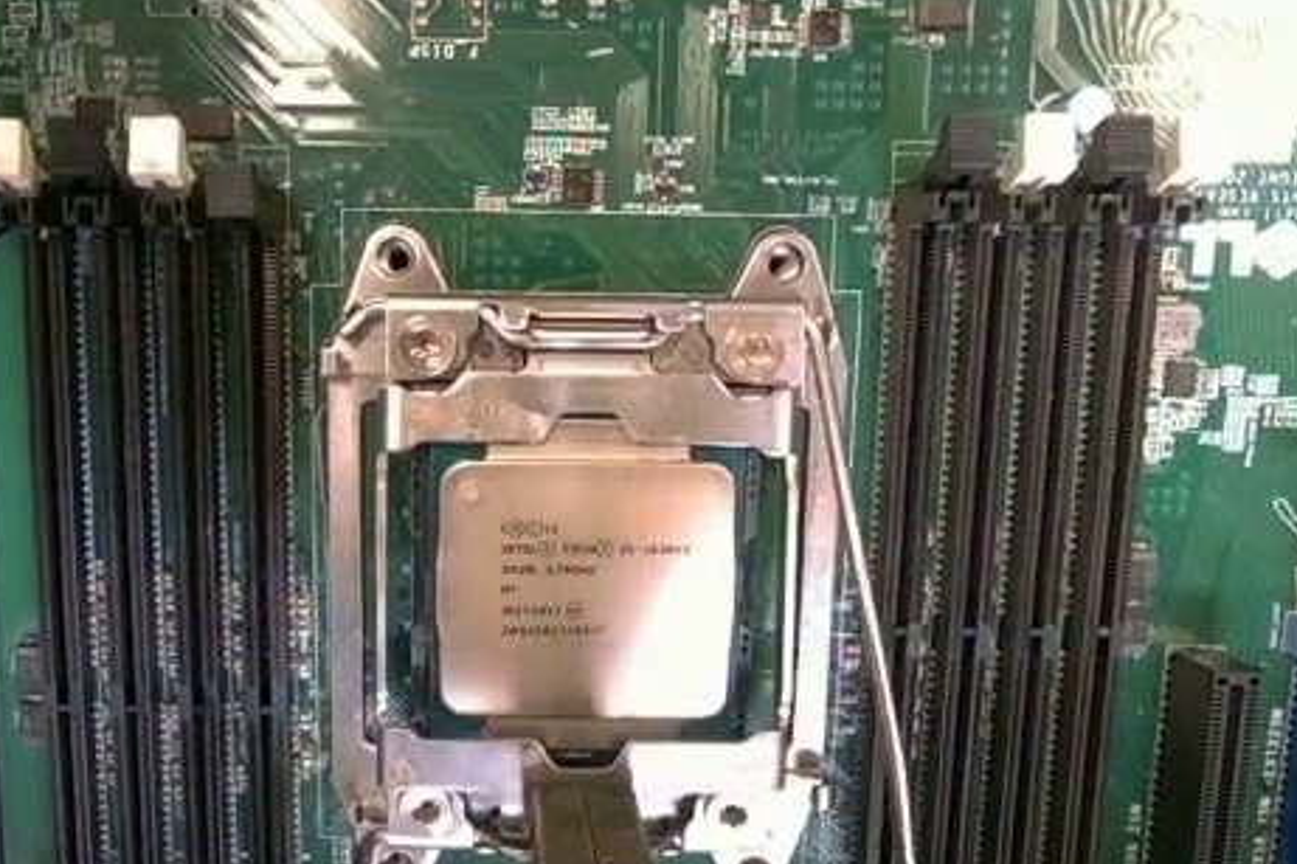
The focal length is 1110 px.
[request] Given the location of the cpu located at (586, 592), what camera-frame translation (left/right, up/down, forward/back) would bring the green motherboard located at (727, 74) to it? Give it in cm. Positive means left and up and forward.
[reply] [+2.0, -7.3, +0.3]
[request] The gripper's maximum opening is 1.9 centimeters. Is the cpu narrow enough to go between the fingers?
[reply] nope
